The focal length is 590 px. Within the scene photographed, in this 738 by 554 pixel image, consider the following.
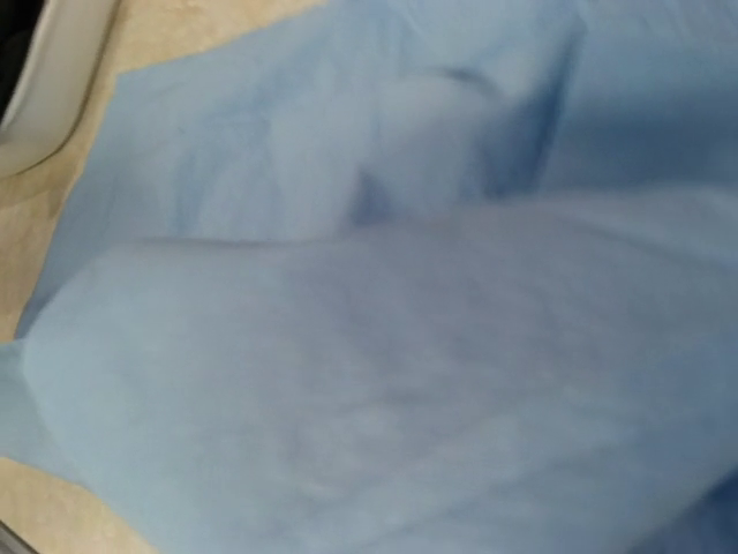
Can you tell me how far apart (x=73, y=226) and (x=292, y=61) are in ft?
0.847

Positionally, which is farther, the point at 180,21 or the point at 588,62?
the point at 180,21

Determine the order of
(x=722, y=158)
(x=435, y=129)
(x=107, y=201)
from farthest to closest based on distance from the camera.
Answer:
1. (x=107, y=201)
2. (x=435, y=129)
3. (x=722, y=158)

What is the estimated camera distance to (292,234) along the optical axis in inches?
13.59

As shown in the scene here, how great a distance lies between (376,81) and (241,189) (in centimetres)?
11.4

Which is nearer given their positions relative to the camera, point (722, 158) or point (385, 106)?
point (722, 158)

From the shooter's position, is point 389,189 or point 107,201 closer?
point 389,189

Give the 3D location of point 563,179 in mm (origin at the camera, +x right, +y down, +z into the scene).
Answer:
(89, -44, 254)

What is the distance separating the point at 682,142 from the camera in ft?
0.758

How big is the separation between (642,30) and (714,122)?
62mm

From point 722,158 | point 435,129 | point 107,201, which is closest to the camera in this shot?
point 722,158

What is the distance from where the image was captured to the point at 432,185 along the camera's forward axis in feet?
0.949

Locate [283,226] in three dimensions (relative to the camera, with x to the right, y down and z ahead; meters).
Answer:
(-0.048, -0.031, 0.353)

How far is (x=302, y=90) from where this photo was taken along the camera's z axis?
37.9 centimetres

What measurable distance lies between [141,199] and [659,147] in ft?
1.210

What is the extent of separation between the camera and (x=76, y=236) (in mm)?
489

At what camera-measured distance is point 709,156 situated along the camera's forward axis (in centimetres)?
22.3

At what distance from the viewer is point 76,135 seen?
541mm

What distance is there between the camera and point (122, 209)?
0.457 metres

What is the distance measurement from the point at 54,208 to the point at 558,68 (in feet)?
1.550

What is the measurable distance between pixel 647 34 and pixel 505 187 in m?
0.102

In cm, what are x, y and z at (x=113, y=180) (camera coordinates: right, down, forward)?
(-21.4, -8.3, 47.8)

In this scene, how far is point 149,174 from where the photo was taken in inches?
17.69
